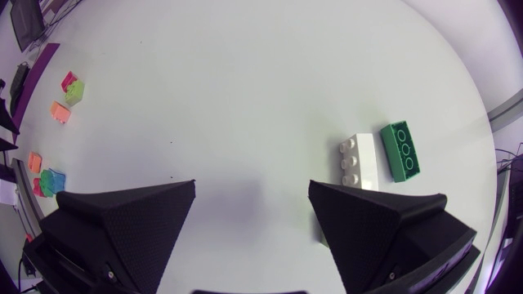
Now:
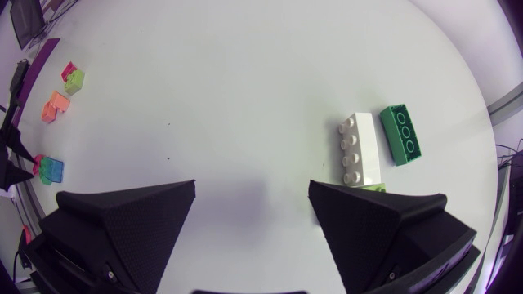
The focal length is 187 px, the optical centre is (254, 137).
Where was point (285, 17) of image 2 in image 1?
[287, 29]
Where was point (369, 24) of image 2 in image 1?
[372, 36]
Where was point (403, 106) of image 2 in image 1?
[404, 123]
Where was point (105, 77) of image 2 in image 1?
[104, 89]
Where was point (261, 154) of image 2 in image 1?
[262, 174]
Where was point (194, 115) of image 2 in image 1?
[195, 133]
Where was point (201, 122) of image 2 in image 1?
[203, 140]
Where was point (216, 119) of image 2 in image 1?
[218, 138]
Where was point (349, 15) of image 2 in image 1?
[351, 26]
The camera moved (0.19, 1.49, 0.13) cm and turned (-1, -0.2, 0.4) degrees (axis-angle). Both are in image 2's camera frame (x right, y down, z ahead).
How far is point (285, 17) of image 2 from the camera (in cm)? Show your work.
In image 1: (287, 29)
Lens distortion: too large to triangulate
Depth by eye ≈ 21.8 cm
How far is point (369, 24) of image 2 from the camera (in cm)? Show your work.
In image 1: (372, 36)
Lens distortion: too large to triangulate
Depth by eye ≈ 22.6 cm
